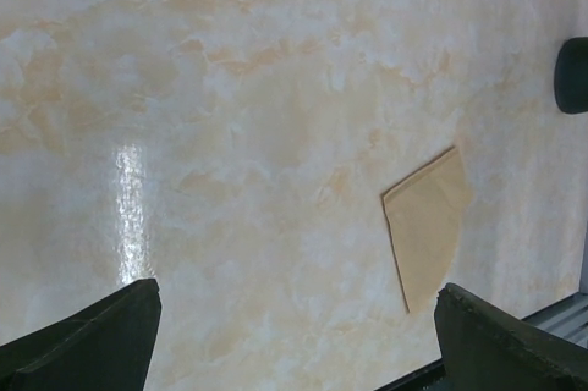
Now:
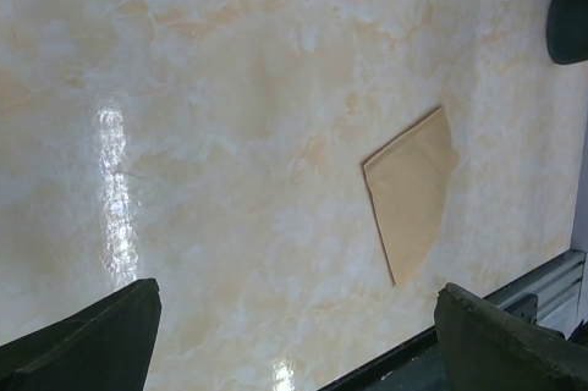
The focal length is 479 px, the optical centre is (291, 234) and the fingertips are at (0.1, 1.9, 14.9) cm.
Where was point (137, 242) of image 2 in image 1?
[179, 253]
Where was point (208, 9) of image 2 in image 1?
[253, 50]
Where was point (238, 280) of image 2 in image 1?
[265, 296]
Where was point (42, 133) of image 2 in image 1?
[107, 150]
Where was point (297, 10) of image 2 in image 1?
[329, 54]
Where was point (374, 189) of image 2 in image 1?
[392, 220]
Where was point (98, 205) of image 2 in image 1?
[148, 217]
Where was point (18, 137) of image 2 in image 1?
[88, 152]
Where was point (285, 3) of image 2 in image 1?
[319, 47]
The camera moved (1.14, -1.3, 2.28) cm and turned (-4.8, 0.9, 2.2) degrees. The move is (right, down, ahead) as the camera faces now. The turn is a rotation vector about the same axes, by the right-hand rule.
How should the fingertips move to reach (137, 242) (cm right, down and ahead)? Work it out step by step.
Match in image 1: (179, 253)
Lens distortion: small
With the camera's turn undone = (179, 253) rotated by (4.8, -0.9, -2.2) degrees = (171, 217)
Parallax in x = 171 − 137 = 34 px
Pixels from centre = 171 − 291 = -120 px
Depth = (focal length × move right − pixels from centre × move ahead) ÷ parallax = (479 × 1.14 − (-120) × 2.28) ÷ 34 = (546.06 − (-273.6)) ÷ 34 = 819.66 ÷ 34 = 24.1 cm
Right of the camera = (x − centre x) × depth ÷ focal length = (137 − 291) × 24.1 ÷ 479 = -7.7 cm
Down from the camera = (y − centre y) × depth ÷ focal length = (242 − 234) × 24.1 ÷ 479 = 0.4 cm
Offset = (right, down, depth) − fingertips = (-7.7, 0.4, 24.1) − (0.1, 1.9, 14.9) = (-7.8, -1.5, 9.2) cm
If I closed now, would that point be between the fingertips? no
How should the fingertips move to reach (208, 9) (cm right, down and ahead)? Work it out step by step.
Match in image 1: (253, 50)
Lens distortion: small
With the camera's turn undone = (253, 50) rotated by (4.8, -0.9, -2.2) degrees = (236, 4)
Parallax in x = 236 − 208 = 28 px
Pixels from centre = 236 − 291 = -55 px
Depth = (focal length × move right − pixels from centre × move ahead) ÷ parallax = (479 × 1.14 − (-55) × 2.28) ÷ 28 = (546.06 − (-125.4)) ÷ 28 = 671.46 ÷ 28 = 24.0 cm
Right of the camera = (x − centre x) × depth ÷ focal length = (208 − 291) × 24.0 ÷ 479 = -4.2 cm
Down from the camera = (y − centre y) × depth ÷ focal length = (9 − 234) × 24.0 ÷ 479 = -11.3 cm
Offset = (right, down, depth) − fingertips = (-4.2, -11.3, 24.0) − (0.1, 1.9, 14.9) = (-4.3, -13.2, 9.1) cm
If I closed now, would that point be between the fingertips? no
